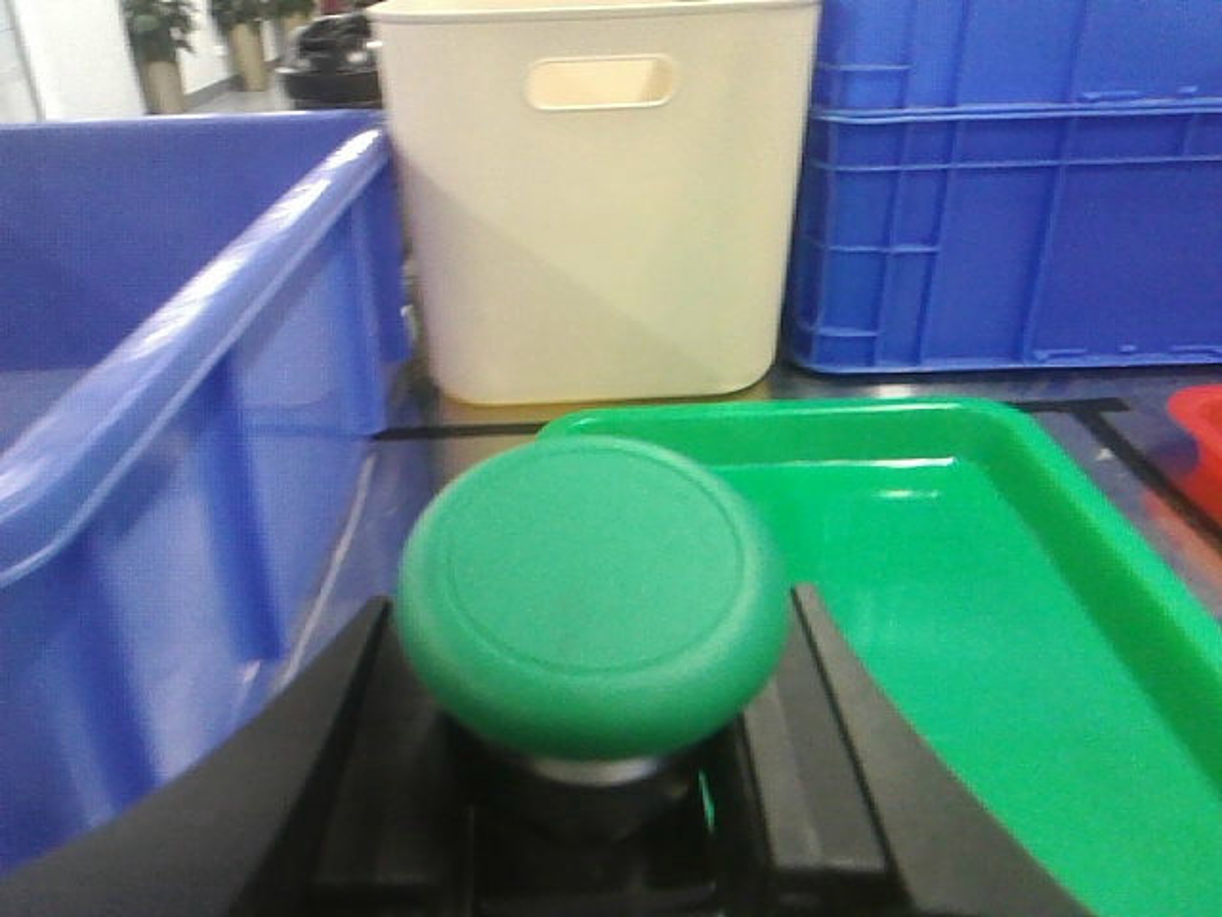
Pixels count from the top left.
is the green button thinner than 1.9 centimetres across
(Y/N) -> N
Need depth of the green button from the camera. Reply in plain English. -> Seen from the camera, the green button lies at a depth of 8.2 centimetres.
